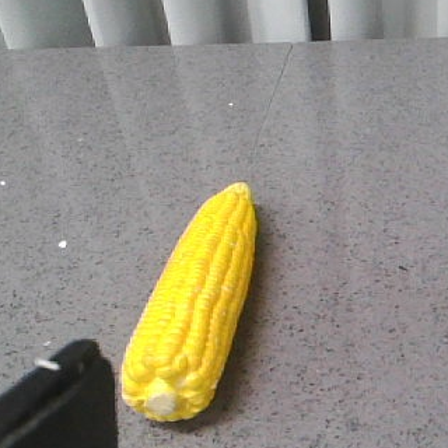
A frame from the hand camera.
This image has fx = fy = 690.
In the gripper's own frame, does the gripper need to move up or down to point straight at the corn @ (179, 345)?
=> down
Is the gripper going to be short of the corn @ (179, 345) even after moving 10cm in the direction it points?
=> yep
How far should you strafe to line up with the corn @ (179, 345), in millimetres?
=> left: 71mm
